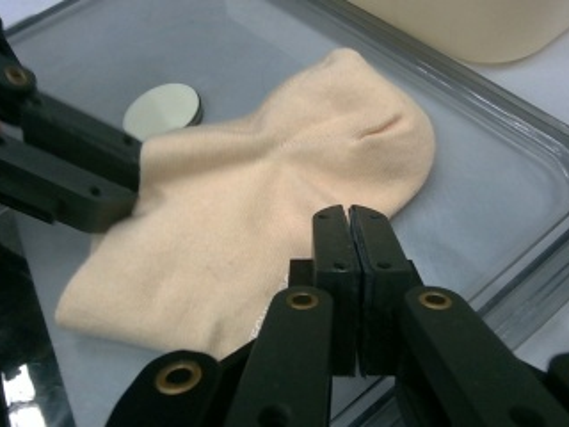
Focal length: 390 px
In camera coordinates, the point at 388,194 has a depth of 113 millimeters.
The point at 440,150 sits 133 millimeters from the camera.
Between the point at 43,317 and the point at 22,372, the distance is 18 millimeters.
Seen from the camera, the point at 377,45 lies further off than the point at 43,317 by about 34 millimeters.
From where the picture was taken, the point at 22,372 is about 127 millimeters away.
Going straight from the point at 440,150 to the point at 377,45 covers 66 millimeters.
The point at 338,88 has a depth from the camera of 122 millimeters.
